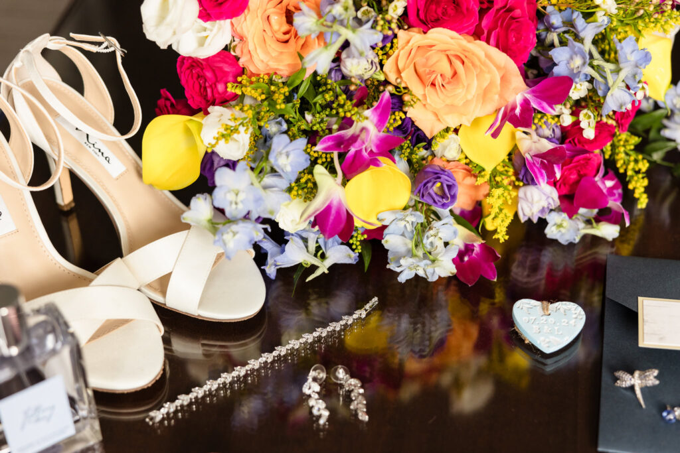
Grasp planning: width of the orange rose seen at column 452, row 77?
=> Approximately 3.2 inches
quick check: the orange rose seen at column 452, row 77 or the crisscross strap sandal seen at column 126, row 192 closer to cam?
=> The orange rose
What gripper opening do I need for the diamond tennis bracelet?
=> Approximately 0.3 inches
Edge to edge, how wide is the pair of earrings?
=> Approximately 1.5 inches
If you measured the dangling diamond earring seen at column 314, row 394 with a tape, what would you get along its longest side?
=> Approximately 1.4 inches
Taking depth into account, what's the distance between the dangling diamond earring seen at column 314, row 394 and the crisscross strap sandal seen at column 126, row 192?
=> Approximately 8.3 inches
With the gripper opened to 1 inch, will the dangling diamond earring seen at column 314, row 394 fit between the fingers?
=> Yep
